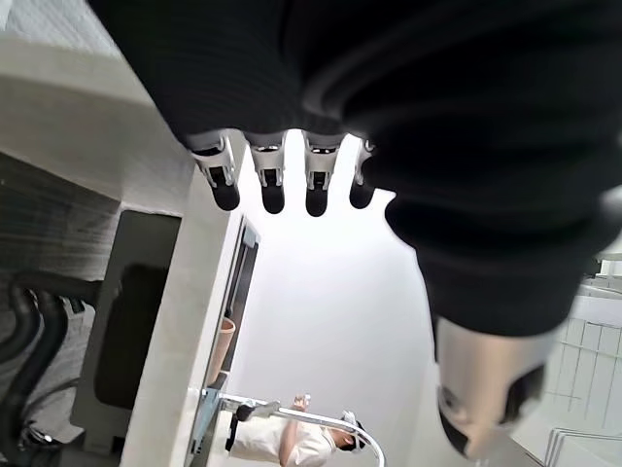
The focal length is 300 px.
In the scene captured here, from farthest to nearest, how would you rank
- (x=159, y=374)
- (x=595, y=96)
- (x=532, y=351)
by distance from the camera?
(x=159, y=374) > (x=532, y=351) > (x=595, y=96)

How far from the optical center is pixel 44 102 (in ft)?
1.344

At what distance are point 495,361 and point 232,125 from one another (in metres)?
0.101

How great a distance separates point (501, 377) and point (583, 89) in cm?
6.7

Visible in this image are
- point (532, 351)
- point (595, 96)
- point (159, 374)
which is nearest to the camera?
point (595, 96)

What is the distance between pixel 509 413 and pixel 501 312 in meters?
0.039

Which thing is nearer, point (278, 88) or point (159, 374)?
point (278, 88)

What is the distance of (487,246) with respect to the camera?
6.2 centimetres

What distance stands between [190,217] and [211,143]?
0.304 m

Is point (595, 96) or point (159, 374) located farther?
point (159, 374)

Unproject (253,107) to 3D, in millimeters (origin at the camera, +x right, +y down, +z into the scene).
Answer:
(-18, -42, 88)

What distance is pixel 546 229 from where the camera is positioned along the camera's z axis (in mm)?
61

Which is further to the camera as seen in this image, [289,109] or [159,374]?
[159,374]

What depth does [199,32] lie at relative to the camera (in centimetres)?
6.8

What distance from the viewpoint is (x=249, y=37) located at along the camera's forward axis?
68mm

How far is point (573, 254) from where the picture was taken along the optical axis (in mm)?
61

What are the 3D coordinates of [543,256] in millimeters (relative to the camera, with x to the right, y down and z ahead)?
(45, 1, 60)

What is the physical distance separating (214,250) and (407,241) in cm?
35.5

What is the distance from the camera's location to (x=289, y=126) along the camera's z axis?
0.095 metres

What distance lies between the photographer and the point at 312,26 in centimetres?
6.0

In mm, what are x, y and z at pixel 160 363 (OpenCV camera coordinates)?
(-195, 140, 382)

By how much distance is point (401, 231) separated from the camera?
79mm
